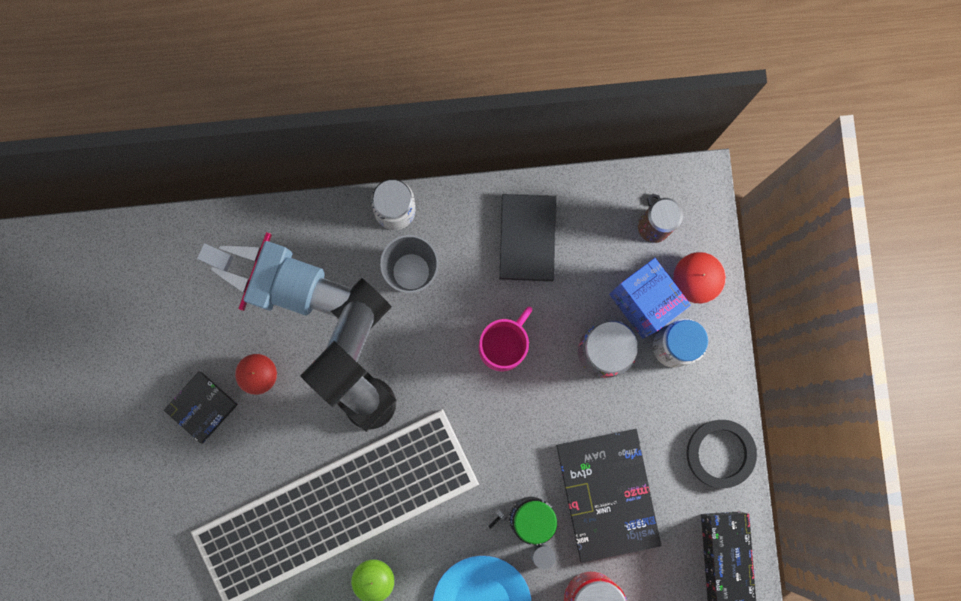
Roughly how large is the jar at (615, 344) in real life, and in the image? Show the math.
Physical size ≈ 9.3 cm
Endpoints: (580, 362), (635, 335)
Size in pixels = √((635 - 580)² + (362 - 335)²) = 61 px
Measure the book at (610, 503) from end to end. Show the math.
Physical size ≈ 18.5 cm
Endpoints: (596, 436), (621, 554)
Size in pixels = √((621 - 596)² + (554 - 436)²) = 121 px
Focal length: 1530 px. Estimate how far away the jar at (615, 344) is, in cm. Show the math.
Distance = focal length · physical size / size in pixels = 1530 · 9.3 / 61 = 233.3 cm
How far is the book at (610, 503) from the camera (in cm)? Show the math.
Distance = focal length · physical size / size in pixels = 1530 · 18.5 / 121 = 233.9 cm
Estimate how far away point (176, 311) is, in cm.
241.3
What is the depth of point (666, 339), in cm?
228.9
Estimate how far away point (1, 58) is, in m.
3.132
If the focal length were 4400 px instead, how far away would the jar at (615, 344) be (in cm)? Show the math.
Distance = focal length · physical size / size in pixels = 4400 · 9.3 / 61 = 670.8 cm
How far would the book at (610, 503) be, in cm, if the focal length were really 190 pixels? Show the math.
Distance = focal length · physical size / size in pixels = 190 · 18.5 / 121 = 29.0 cm
